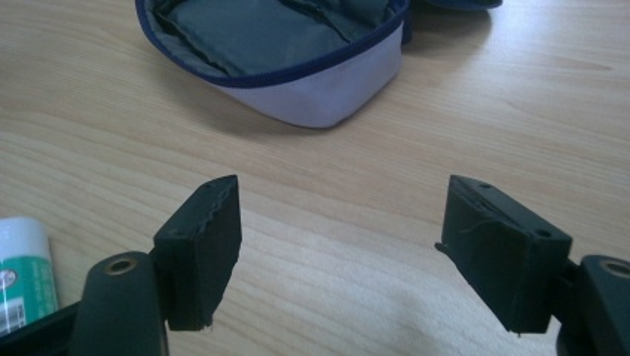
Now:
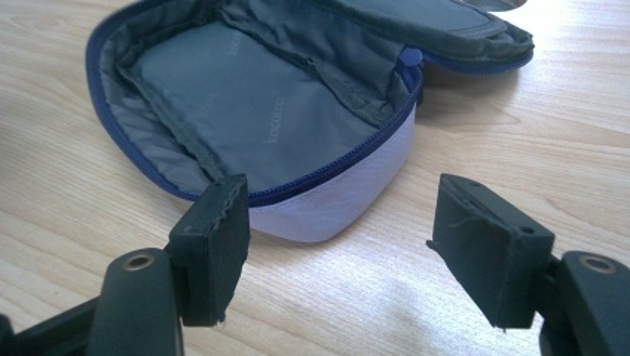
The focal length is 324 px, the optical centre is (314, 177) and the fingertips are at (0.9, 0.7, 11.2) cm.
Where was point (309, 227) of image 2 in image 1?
[317, 109]
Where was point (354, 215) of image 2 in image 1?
[353, 108]
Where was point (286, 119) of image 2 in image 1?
[298, 49]
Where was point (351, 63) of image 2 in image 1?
[352, 6]
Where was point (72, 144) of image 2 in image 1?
[116, 72]
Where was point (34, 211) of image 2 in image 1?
[87, 117]
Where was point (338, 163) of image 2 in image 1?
[338, 53]
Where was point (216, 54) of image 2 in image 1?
[240, 6]
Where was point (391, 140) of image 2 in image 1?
[383, 45]
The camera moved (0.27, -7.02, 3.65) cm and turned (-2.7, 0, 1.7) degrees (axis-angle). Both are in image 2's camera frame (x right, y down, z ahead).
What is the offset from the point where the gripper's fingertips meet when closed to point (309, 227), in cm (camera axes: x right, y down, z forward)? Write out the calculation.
Match in image 1: (317, 109)
Lens distortion: small
With the camera's turn undone = (317, 109) rotated by (2.7, 0, -1.7) degrees = (315, 93)
Parallax in y = 93 - 227 = -134 px
Pixels from centre = 93 - 177 = -84 px
Depth = (focal length * move down - pixels from centre * move ahead) / parallax = (324 * (-7.02) - (-84) * 3.65) / (-134) = (-2274.48 - (-306.6)) / (-134) = -1967.88 / (-134) = 14.7 cm
Right of the camera = (x - centre x) * depth / focal length = (309 - 314) * 14.7 / 324 = -0.2 cm
Down from the camera = (y - centre y) * depth / focal length = (227 - 177) * 14.7 / 324 = 2.3 cm
Offset = (right, down, depth) - fingertips = (-0.2, 2.3, 14.7) - (0.9, 0.7, 11.2) = (-1.1, 1.6, 3.5) cm
Between the fingers? no
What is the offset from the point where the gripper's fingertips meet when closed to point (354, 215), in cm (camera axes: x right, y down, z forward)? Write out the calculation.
Match in image 1: (353, 108)
Lens distortion: small
With the camera's turn undone = (353, 108) rotated by (2.7, 0, -1.7) degrees = (351, 91)
Parallax in y = 91 - 215 = -124 px
Pixels from centre = 91 - 177 = -86 px
Depth = (focal length * move down - pixels from centre * move ahead) / parallax = (324 * (-7.02) - (-86) * 3.65) / (-124) = (-2274.48 - (-313.9)) / (-124) = -1960.58 / (-124) = 15.8 cm
Right of the camera = (x - centre x) * depth / focal length = (354 - 314) * 15.8 / 324 = 2.0 cm
Down from the camera = (y - centre y) * depth / focal length = (215 - 177) * 15.8 / 324 = 1.9 cm
Offset = (right, down, depth) - fingertips = (2.0, 1.9, 15.8) - (0.9, 0.7, 11.2) = (1.1, 1.2, 4.6) cm
Between the fingers? no
